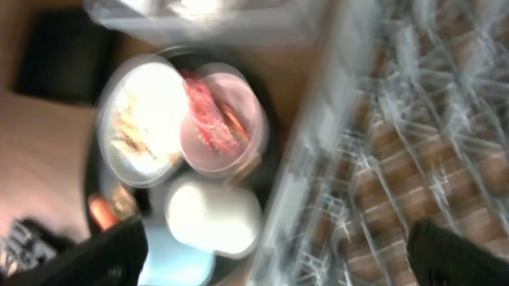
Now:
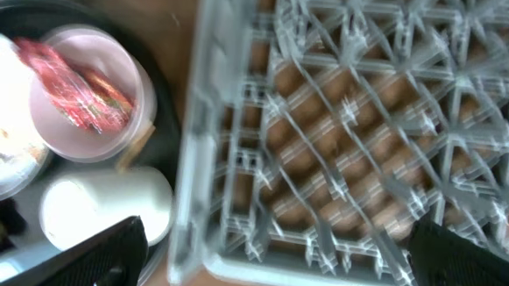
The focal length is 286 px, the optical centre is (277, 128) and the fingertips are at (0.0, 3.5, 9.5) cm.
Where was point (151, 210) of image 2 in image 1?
[242, 228]
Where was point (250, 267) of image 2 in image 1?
out of view
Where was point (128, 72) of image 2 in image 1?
[252, 112]
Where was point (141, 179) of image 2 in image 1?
[241, 200]
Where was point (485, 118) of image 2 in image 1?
out of view
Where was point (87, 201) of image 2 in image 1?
[200, 206]
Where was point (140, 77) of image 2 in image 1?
[260, 118]
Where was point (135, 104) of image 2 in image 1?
[250, 138]
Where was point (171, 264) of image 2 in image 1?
[250, 280]
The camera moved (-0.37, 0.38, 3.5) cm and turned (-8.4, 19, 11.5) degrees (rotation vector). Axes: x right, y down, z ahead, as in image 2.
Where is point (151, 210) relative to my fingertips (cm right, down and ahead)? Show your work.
Same point in image 1: (242, 228)
Lens distortion: small, but the shift is too small to rely on once the turn is undone
Depth by eye: about 26.5 cm
Right of the camera: about -11.9 cm
Down from the camera: about 7.7 cm
From the fingertips = (right, down, depth) - fingertips = (-11.9, 7.7, 26.5) - (0.0, 3.5, 9.5) = (-11.9, 4.2, 17.0) cm
Between the fingers? no
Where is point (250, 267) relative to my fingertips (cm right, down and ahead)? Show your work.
Same point in image 1: out of view, so can't triangulate
Depth by eye: about 26.8 cm
Right of the camera = (x - centre x) * depth / focal length = (250 - 277) * 26.8 / 286 = -2.5 cm
Down from the camera = (y - centre y) * depth / focal length = (267 - 128) * 26.8 / 286 = 13.0 cm
From the fingertips = (right, down, depth) - fingertips = (-2.5, 13.0, 26.8) - (0.0, 3.5, 9.5) = (-2.5, 9.5, 17.3) cm
Between the fingers? no
